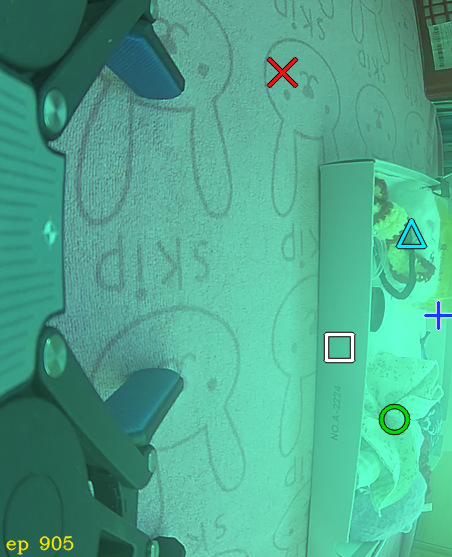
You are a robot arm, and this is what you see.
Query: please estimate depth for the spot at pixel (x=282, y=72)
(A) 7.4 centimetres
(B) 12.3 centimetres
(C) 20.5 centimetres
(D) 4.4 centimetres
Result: C
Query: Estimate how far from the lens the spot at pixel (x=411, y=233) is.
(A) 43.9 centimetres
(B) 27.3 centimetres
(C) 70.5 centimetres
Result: B
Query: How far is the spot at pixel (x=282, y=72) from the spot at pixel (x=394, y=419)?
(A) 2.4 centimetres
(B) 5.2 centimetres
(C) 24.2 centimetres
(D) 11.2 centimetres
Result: C
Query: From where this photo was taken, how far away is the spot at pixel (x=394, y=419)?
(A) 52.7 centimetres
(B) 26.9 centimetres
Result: B
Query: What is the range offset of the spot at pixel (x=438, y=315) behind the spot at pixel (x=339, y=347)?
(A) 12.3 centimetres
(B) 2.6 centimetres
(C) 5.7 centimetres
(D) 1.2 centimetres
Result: A
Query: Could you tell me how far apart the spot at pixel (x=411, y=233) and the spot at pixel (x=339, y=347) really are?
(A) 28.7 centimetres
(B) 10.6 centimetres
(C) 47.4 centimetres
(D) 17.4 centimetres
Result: B
